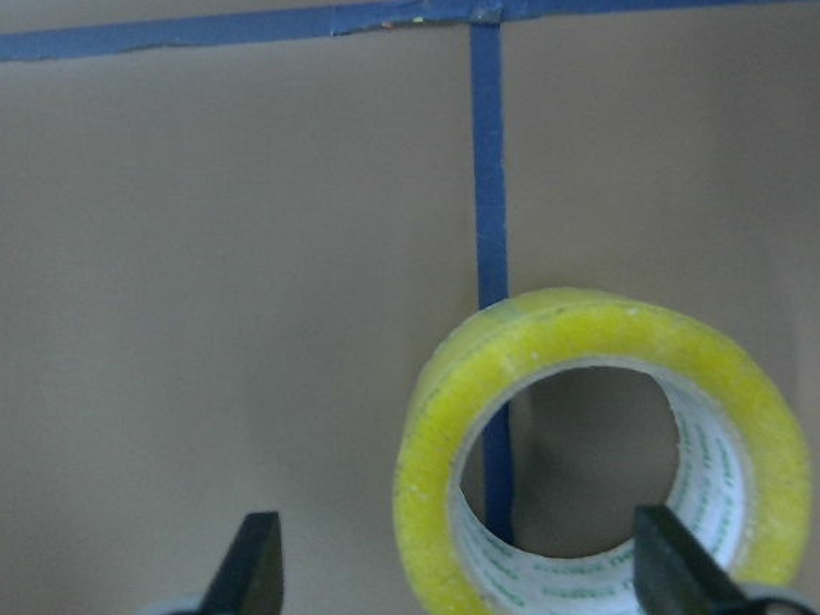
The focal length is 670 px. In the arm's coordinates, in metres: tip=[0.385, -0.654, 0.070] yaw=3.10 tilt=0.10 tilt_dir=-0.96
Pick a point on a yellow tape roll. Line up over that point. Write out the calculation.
Yellow tape roll: pixel (740, 491)
Going straight down, the gripper lands at: (454, 504)
Error right in the picture ≈ 0.077 m
Error up in the picture ≈ 0.003 m
Picture right, in the arm's axes = (cos(yaw), sin(yaw)) = (cos(3.10), sin(3.10)) = (-0.999, 0.042)
Picture up, in the arm's axes = (-sin(yaw), cos(yaw)) = (-0.042, -0.999)
Move = error right × picture right + error up × picture up = 0.077 × (-0.999, 0.042) + 0.003 × (-0.042, -0.999) = (-0.077, 0.000) m
Target = tip + move = (0.385, -0.654) + (-0.077, 0.000) = (0.308, -0.654) m
Length of the move = √((-0.077)² + 0.000²) = 0.077 m
Lined up to begin with (within 0.02 m)? 0.077 ≥ 0.02, so no
